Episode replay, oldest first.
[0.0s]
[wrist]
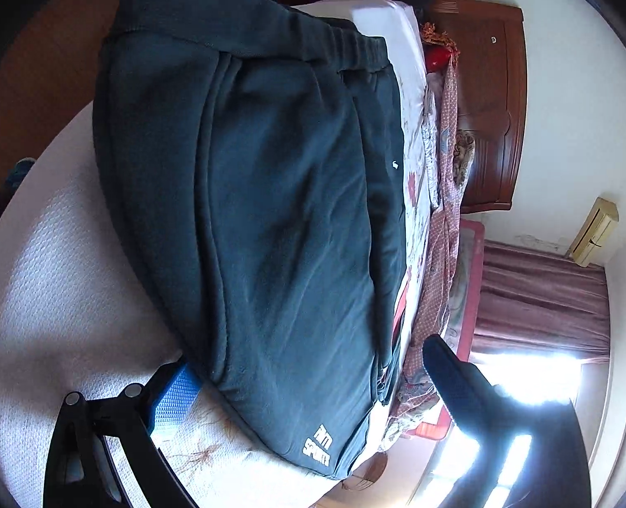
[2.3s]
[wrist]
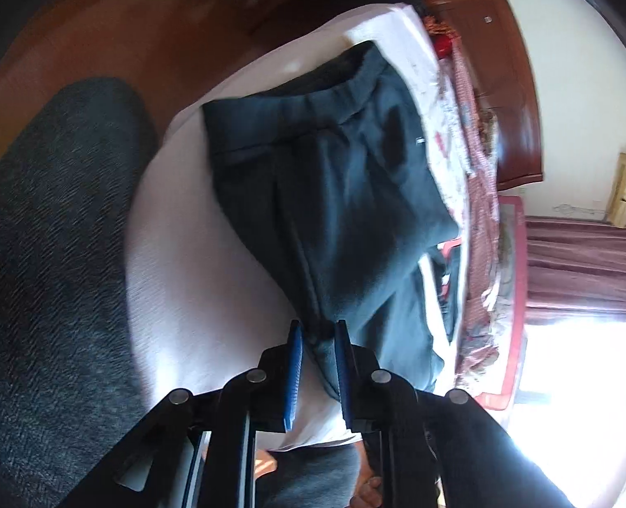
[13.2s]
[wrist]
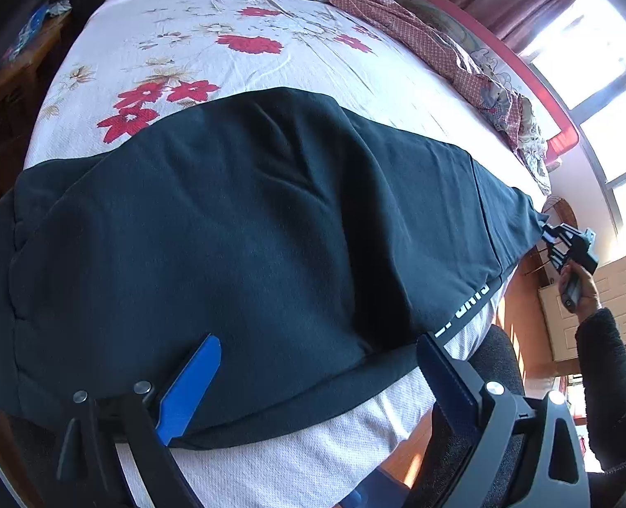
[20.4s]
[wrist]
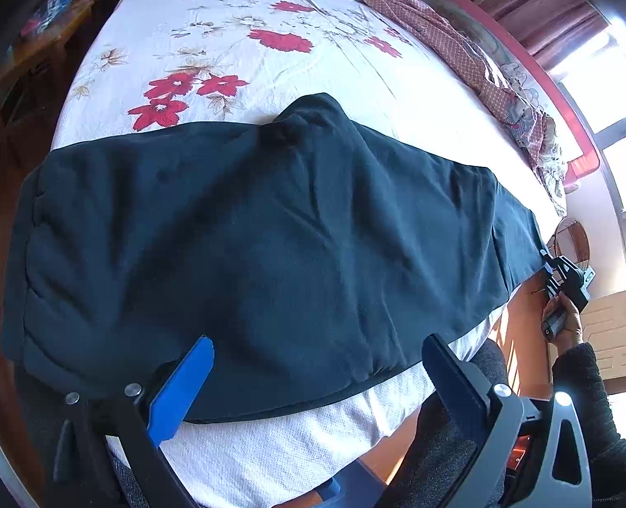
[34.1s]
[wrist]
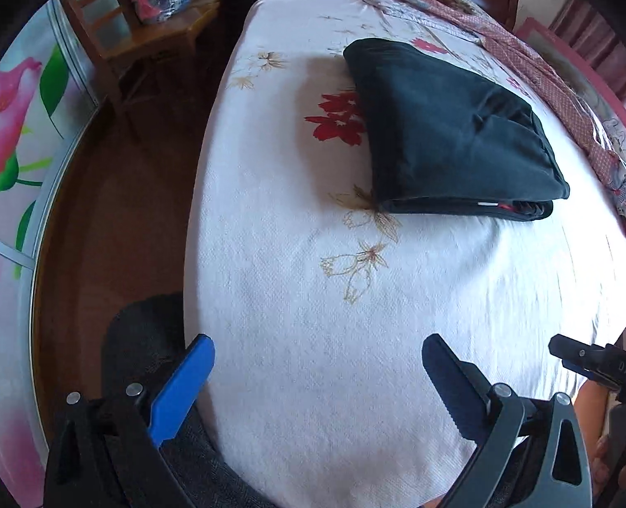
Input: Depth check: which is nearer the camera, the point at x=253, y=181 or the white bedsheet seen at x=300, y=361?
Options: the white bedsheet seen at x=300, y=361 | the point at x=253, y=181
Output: the white bedsheet seen at x=300, y=361
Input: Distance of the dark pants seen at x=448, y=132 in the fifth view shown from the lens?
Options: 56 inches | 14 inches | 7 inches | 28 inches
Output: 7 inches
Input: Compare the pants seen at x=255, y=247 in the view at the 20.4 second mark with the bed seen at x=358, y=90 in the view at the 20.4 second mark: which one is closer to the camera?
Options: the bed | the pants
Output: the pants
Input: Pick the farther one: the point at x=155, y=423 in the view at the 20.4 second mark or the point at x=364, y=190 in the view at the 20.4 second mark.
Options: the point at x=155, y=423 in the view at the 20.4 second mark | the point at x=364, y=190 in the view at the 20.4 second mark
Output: the point at x=364, y=190 in the view at the 20.4 second mark
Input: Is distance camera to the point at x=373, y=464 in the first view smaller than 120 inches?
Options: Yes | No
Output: Yes
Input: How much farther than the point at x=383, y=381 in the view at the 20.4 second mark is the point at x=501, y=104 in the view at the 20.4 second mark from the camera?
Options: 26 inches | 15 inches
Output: 15 inches
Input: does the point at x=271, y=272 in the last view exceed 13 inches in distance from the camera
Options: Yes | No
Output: No
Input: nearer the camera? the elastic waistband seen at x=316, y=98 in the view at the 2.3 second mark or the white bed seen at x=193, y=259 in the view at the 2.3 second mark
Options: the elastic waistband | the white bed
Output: the white bed
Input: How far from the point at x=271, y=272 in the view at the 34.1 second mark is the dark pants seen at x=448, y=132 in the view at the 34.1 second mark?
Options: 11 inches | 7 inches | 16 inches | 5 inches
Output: 7 inches
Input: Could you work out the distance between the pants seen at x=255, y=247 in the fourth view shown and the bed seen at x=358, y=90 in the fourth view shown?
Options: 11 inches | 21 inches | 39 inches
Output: 11 inches
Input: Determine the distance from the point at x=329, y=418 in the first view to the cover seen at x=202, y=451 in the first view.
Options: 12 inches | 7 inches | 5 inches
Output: 7 inches
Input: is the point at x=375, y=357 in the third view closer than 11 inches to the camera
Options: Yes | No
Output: Yes
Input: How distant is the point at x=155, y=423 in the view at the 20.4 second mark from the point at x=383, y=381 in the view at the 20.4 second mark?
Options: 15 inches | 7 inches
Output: 7 inches
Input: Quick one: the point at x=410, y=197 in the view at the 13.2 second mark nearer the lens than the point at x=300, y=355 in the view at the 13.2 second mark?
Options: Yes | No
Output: No
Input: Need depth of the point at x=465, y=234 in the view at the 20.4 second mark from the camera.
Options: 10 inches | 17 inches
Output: 10 inches
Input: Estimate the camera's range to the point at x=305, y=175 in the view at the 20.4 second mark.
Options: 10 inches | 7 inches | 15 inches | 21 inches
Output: 7 inches
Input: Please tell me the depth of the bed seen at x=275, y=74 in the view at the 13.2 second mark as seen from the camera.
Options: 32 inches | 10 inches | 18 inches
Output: 10 inches
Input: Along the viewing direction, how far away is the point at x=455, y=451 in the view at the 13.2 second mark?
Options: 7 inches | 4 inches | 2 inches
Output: 7 inches
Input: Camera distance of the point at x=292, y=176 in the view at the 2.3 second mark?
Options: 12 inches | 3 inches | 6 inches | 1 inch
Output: 6 inches
